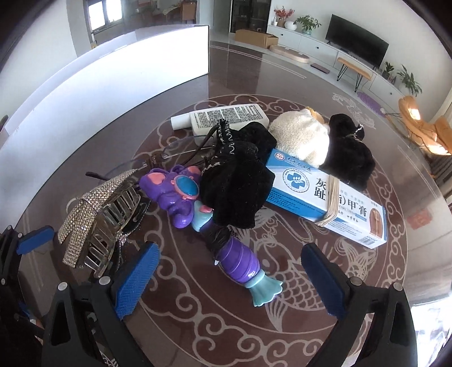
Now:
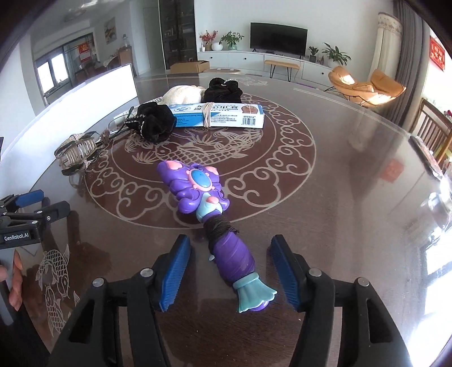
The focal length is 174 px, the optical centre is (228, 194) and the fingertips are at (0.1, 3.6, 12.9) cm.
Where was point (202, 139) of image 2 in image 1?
[322, 251]
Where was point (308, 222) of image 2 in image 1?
out of view
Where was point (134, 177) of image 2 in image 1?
[218, 306]
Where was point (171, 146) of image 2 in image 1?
[279, 255]
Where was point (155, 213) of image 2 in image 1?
[249, 365]
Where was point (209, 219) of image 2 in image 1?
out of view
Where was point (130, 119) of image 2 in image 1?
[213, 156]
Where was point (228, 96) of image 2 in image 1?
[362, 172]
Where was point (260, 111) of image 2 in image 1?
[385, 232]
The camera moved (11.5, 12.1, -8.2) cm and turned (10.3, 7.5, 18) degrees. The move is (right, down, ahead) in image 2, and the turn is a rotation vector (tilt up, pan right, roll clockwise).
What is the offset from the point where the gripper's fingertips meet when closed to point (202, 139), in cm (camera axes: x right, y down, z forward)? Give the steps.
Same point in image 1: (322, 251)
Lens distortion: too large to triangulate
Depth by eye ≈ 21.5 cm
Right of the camera ≈ -3.4 cm
Down from the camera ≈ -7.1 cm
Offset = (right, down, depth) - fingertips = (-3.4, -7.1, 21.5) - (0.1, 3.6, 12.9) = (-3.5, -10.7, 8.6) cm
Would closing now pinch that exact spot? no
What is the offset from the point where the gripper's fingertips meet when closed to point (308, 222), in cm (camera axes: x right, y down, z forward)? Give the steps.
Same point in image 1: out of view, so can't triangulate
Depth by eye ≈ 13.8 cm
Right of the camera ≈ 6.9 cm
Down from the camera ≈ 2.4 cm
Offset = (right, down, depth) - fingertips = (6.9, 2.4, 13.8) - (0.1, 3.6, 12.9) = (6.8, -1.2, 0.9) cm
Would closing now pinch that exact spot? no
